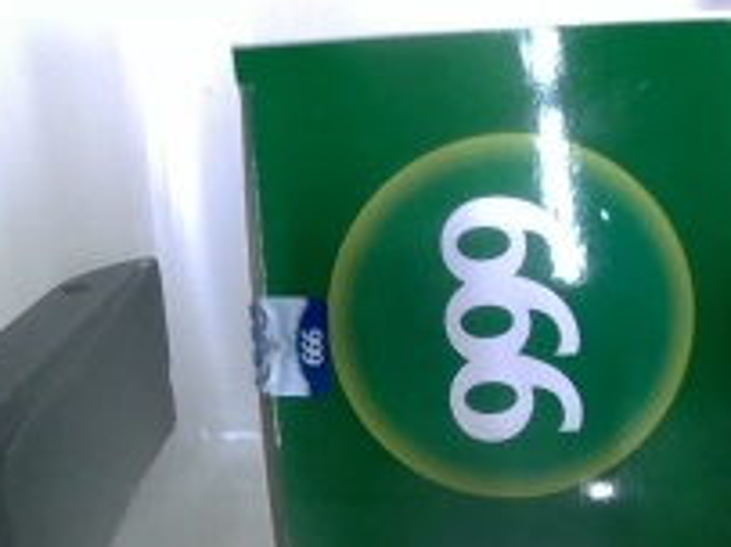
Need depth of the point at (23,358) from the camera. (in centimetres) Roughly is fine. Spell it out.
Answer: Eight centimetres.
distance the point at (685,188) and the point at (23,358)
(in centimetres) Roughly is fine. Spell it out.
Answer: Nine centimetres.
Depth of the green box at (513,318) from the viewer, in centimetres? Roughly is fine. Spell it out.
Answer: Twelve centimetres.
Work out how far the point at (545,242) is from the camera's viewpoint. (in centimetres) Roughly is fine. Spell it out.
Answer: Twelve centimetres.
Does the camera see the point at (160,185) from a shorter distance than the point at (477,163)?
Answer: No.
